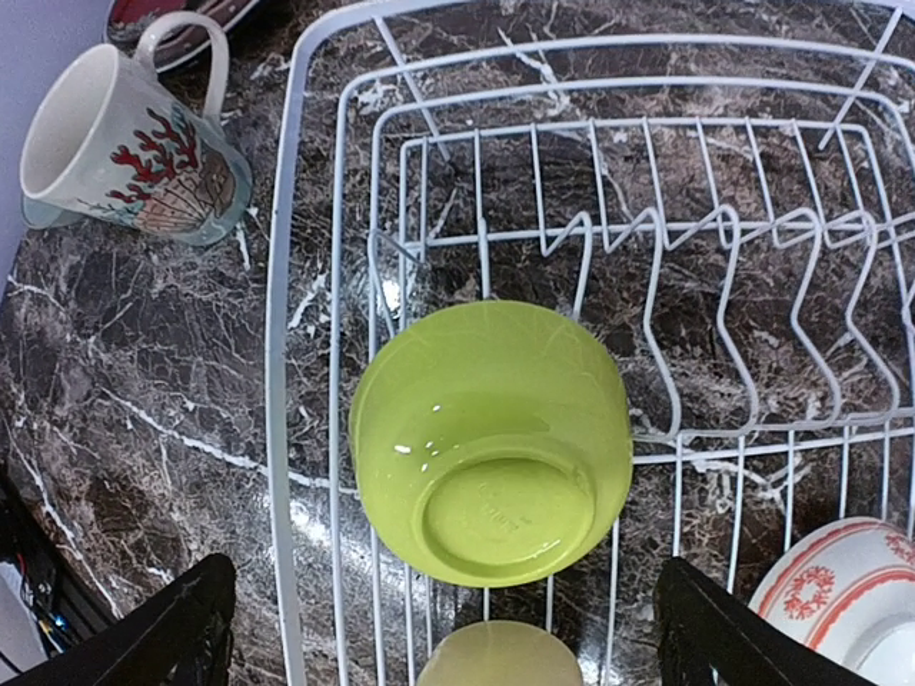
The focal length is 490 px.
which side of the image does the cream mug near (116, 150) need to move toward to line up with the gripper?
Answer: right
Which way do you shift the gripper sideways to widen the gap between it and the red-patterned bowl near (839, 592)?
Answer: left
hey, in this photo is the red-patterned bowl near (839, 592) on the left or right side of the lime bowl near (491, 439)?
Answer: right
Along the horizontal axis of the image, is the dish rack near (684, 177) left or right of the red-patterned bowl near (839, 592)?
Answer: left
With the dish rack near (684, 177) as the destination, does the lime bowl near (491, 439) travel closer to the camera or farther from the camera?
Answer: farther
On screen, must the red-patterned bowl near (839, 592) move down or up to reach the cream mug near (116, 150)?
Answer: up
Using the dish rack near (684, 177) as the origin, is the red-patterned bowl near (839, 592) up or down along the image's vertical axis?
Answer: down
